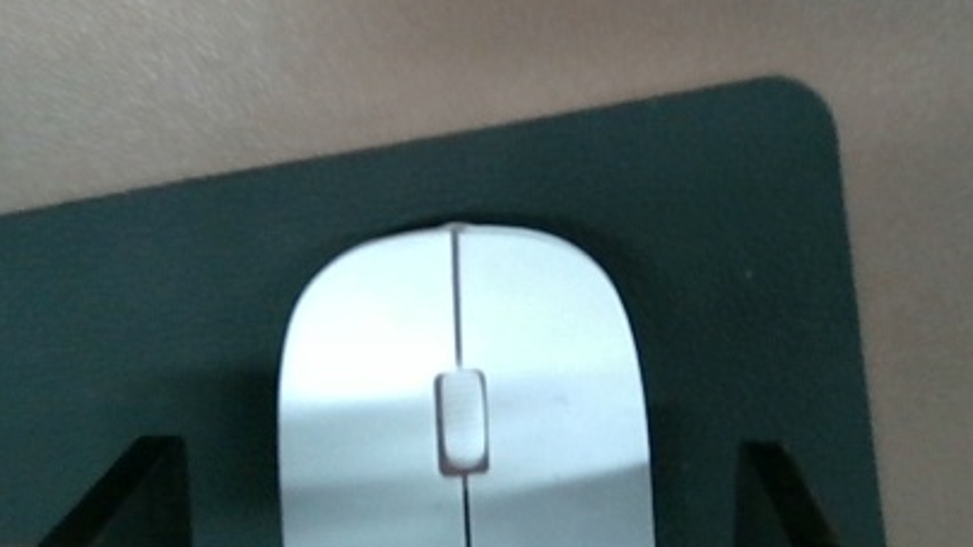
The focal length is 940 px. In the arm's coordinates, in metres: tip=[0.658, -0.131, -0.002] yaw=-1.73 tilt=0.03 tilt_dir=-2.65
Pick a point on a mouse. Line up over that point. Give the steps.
Mouse: pixel (463, 459)
Where the gripper would land: (462, 493)
Error right in the image ≈ 0.002 m
Error up in the image ≈ 0.019 m
Image right, in the arm's axes = (cos(yaw), sin(yaw)) = (cos(-1.73), sin(-1.73)) = (-0.159, -0.987)
Image up, in the arm's axes = (-sin(yaw), cos(yaw)) = (0.987, -0.159)
Move = error right × image right + error up × image up = 0.002 × (-0.159, -0.987) + 0.019 × (0.987, -0.159) = (0.018, -0.005) m
Goal = tip + move = (0.658, -0.131) + (0.018, -0.005) = (0.676, -0.136) m
Length of the move = √(0.018² + (-0.005)²) = 0.019 m
Lined up before moving (within 0.02 m)? 0.019 < 0.02, so yes
